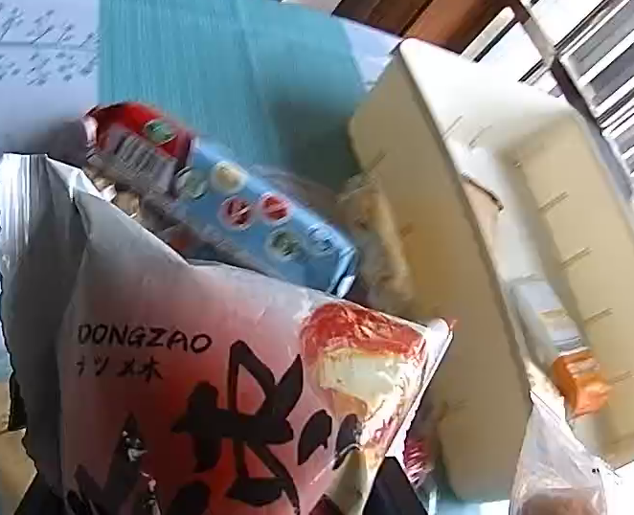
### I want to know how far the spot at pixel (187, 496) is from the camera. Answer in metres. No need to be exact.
roughly 0.08 metres

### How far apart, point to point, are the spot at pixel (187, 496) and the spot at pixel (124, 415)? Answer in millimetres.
roughly 16 millimetres

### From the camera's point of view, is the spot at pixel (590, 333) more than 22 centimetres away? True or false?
true

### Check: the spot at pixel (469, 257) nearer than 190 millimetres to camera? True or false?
false

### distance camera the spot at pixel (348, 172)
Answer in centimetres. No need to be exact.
roughly 44 centimetres

